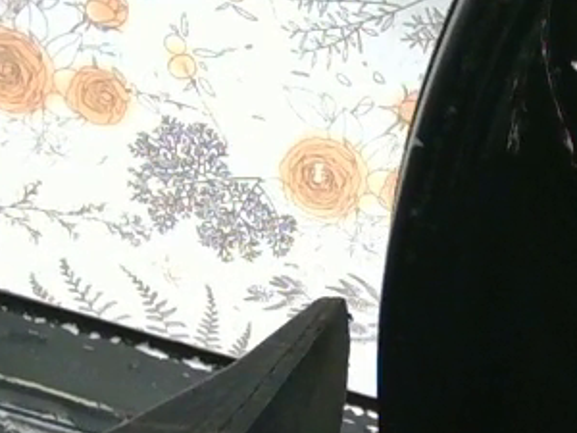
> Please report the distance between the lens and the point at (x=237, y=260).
413 millimetres or so.
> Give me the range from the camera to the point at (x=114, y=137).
Around 404 millimetres.
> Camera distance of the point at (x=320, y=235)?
The depth is 397 millimetres.
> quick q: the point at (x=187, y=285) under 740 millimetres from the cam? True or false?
true
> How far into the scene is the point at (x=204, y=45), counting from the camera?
Approximately 375 millimetres.
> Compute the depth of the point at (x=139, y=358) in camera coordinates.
The depth is 450 millimetres.
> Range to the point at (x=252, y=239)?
The point at (x=252, y=239) sits about 406 millimetres away.
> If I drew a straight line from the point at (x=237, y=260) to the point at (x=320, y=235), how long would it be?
43 millimetres
